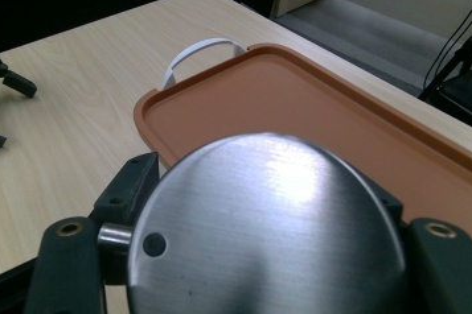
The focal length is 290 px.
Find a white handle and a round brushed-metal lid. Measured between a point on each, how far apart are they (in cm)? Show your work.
White handle: at (208, 42), depth ~ 27.0 cm
Round brushed-metal lid: at (266, 236), depth ~ 6.5 cm
Offset across the image ~ 12.5 cm
Depth offset = 27.0 - 6.5 = 20.5 cm
Straight-line distance = sqrt(offset across the image**2 + depth offset**2) = sqrt(12.5**2 + 20.5**2) = 24.0 cm
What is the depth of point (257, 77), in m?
0.28
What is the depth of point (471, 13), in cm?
116.0
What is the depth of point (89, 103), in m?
0.40
